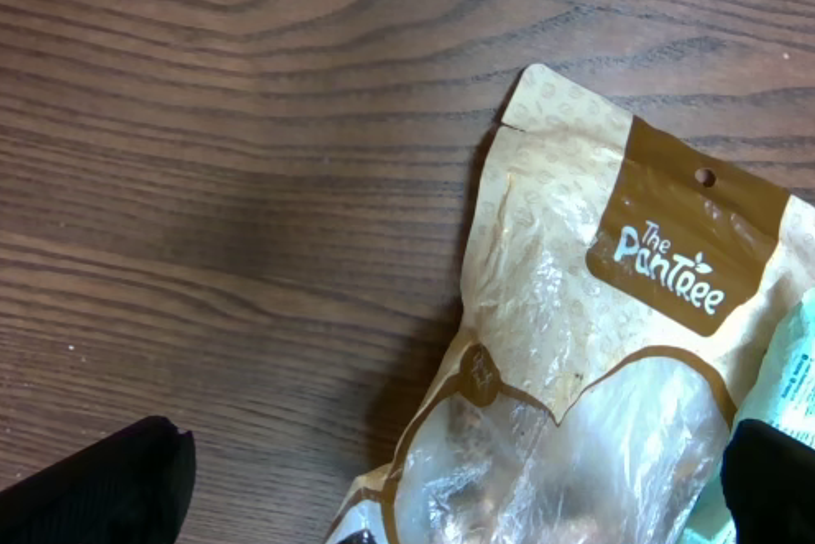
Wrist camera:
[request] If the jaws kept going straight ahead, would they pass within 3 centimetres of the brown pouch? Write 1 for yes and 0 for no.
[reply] 0
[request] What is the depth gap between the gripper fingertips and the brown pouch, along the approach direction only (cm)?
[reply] 9.3 centimetres.
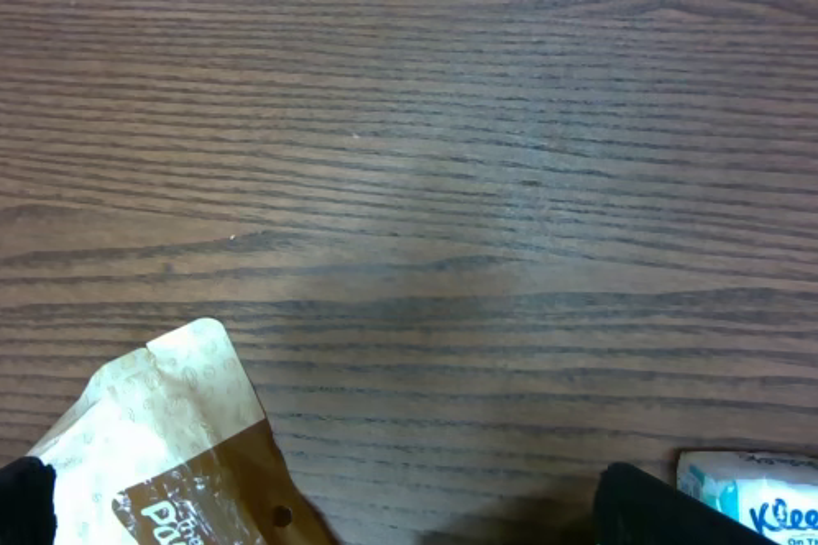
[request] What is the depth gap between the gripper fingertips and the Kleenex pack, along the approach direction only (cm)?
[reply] 3.6 centimetres.
